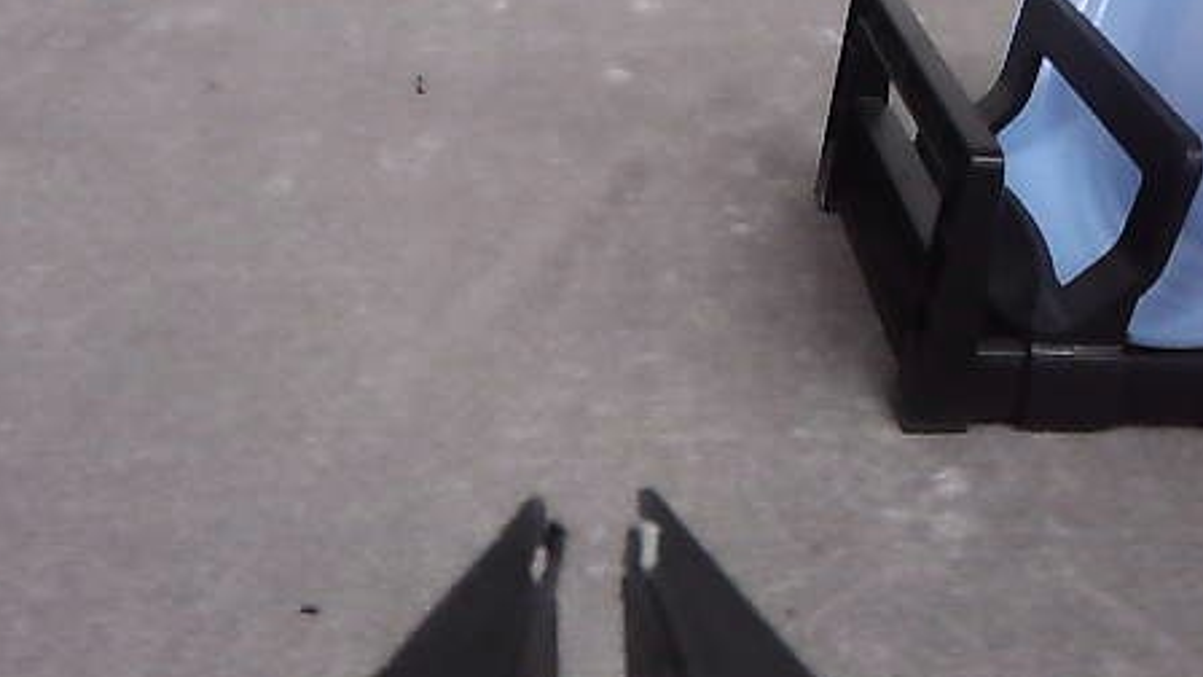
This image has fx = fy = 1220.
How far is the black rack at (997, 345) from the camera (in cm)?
31.6
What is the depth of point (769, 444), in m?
0.305
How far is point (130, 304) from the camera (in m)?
0.342
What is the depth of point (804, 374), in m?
0.329
